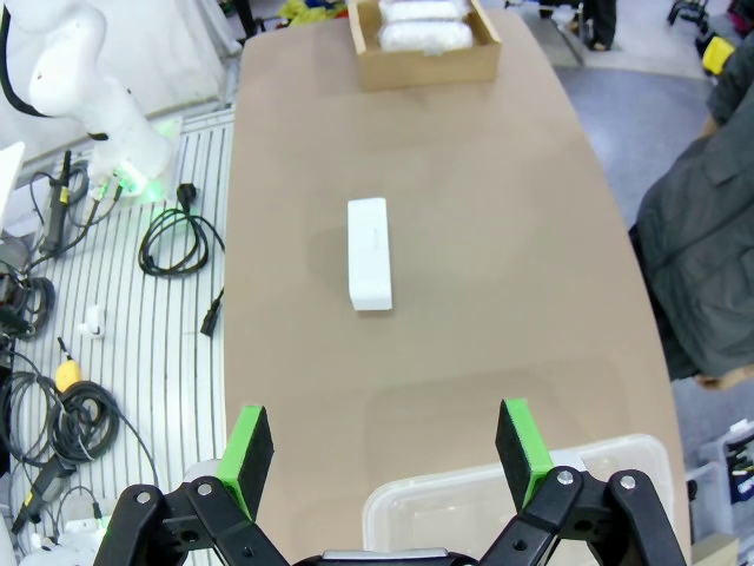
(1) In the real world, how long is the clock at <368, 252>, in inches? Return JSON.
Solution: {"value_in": 5.5}
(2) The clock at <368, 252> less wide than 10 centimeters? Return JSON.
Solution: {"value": true}
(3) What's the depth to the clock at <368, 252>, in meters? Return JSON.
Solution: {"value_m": 0.504}
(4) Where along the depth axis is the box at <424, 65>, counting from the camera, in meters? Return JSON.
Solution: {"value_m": 0.649}
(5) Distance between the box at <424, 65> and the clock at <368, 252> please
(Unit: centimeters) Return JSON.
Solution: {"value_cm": 37.4}
